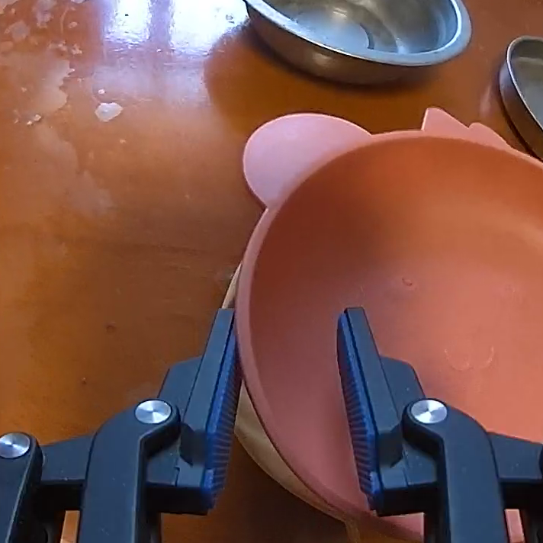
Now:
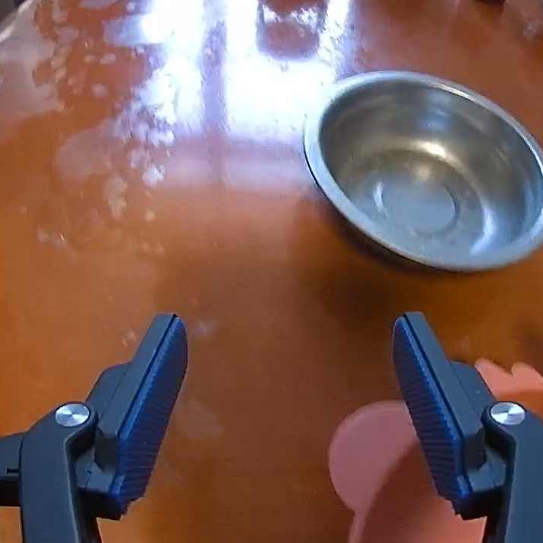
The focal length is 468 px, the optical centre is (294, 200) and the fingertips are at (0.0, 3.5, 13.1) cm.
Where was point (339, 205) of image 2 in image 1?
[253, 4]
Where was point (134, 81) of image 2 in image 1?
out of view
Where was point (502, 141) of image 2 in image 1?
out of view
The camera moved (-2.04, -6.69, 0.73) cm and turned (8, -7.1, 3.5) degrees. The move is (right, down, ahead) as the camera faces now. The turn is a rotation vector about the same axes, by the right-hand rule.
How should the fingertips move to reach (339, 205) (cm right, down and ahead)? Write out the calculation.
Match in image 1: (253, 4)
Lens distortion: too large to triangulate
Estimated depth ≈ 21.2 cm
Right of the camera = (x - centre x) · depth / focal length = (339 - 294) · 21.2 / 468 = 2.0 cm
Down from the camera = (y - centre y) · depth / focal length = (205 - 200) · 21.2 / 468 = 0.2 cm
Offset = (right, down, depth) - fingertips = (2.0, 0.2, 21.2) - (0.0, 3.5, 13.1) = (2.0, -3.3, 8.1) cm
Between the fingers? no
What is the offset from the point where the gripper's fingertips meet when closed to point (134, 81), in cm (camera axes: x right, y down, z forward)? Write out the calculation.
Match in image 1: out of view, so can't triangulate
Estimated depth ≈ 32.7 cm
Right of the camera ≈ -11.9 cm
Down from the camera ≈ -8.9 cm
Offset = (right, down, depth) - fingertips = (-11.9, -8.9, 32.7) - (0.0, 3.5, 13.1) = (-11.9, -12.4, 19.6) cm
Between the fingers? no
